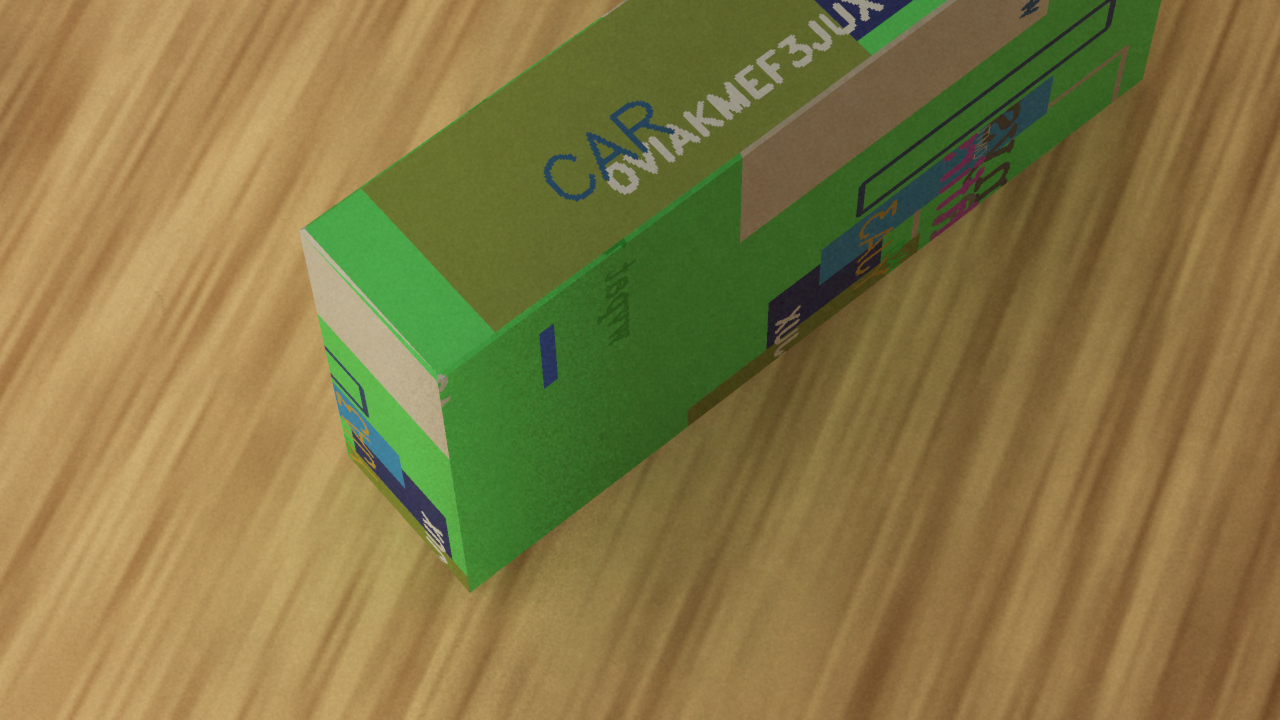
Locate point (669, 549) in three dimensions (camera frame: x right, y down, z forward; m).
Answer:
(0.006, 0.039, 0.648)

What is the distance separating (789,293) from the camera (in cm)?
64.5

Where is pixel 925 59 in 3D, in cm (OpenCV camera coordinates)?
(5.5, -5.8, 60.5)

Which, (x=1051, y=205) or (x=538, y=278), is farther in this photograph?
(x=1051, y=205)

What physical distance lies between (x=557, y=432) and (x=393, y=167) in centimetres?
6.7

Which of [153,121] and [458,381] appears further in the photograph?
[153,121]

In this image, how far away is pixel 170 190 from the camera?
689 mm

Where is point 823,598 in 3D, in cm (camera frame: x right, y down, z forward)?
(3.8, 4.9, 64.2)

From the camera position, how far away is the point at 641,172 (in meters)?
0.58

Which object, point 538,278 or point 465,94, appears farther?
point 465,94

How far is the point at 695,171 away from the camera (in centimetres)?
57.7

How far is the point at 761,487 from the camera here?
654 mm

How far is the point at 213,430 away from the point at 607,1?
0.14 m

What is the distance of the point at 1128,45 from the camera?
0.68m

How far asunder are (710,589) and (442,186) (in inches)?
4.54

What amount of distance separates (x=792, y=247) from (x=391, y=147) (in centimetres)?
11.0

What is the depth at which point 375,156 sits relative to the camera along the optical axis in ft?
2.27

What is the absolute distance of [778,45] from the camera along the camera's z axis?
590 millimetres

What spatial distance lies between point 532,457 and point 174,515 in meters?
0.09

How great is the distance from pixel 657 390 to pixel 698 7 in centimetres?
8.3

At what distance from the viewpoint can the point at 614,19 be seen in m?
0.59
